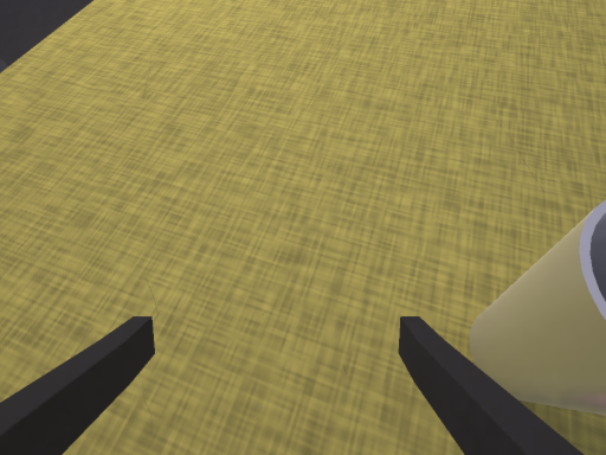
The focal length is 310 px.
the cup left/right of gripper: Right
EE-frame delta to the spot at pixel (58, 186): Left: 19.7 cm, up: 5.4 cm and forward: 15.1 cm
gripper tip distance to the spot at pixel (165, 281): 12.6 cm
